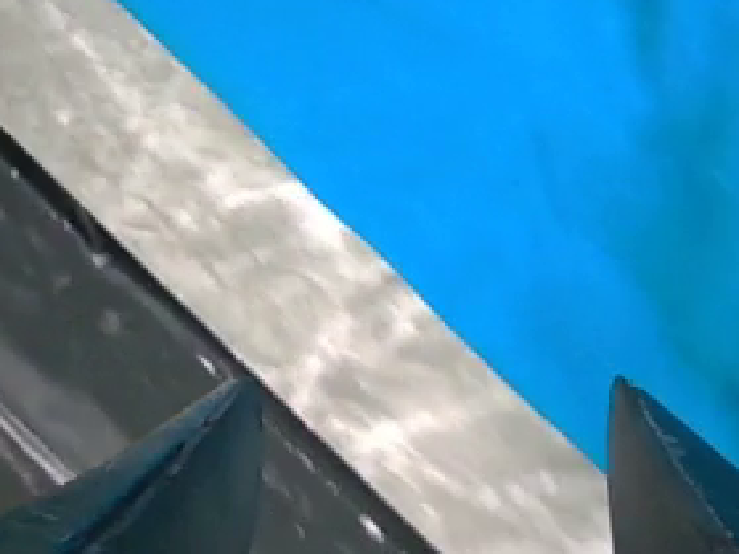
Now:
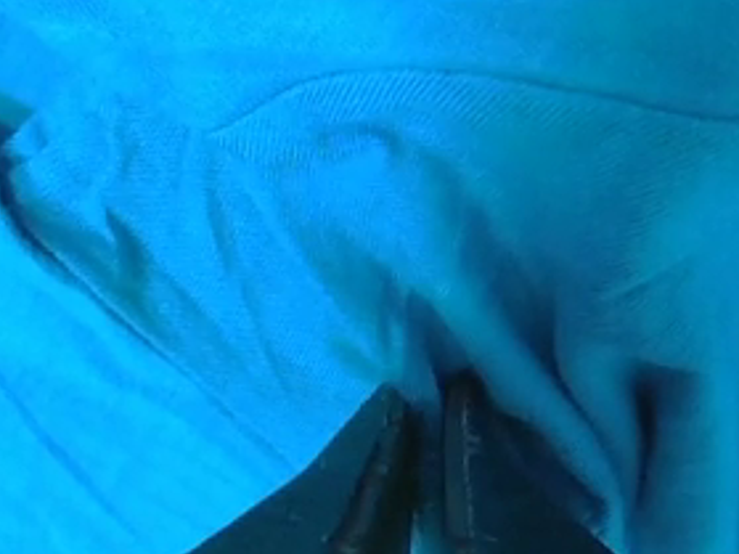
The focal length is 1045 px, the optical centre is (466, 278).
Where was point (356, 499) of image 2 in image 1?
on the gripper
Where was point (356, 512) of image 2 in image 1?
on the gripper
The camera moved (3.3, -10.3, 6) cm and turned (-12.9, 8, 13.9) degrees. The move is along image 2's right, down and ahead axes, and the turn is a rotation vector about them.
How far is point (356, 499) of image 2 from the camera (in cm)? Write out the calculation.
In image 1: it moves with the camera, so can't triangulate
Depth by eye ≈ 10.1 cm
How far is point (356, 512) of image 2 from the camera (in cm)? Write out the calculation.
In image 1: it moves with the camera, so can't triangulate
Depth by eye ≈ 9.8 cm
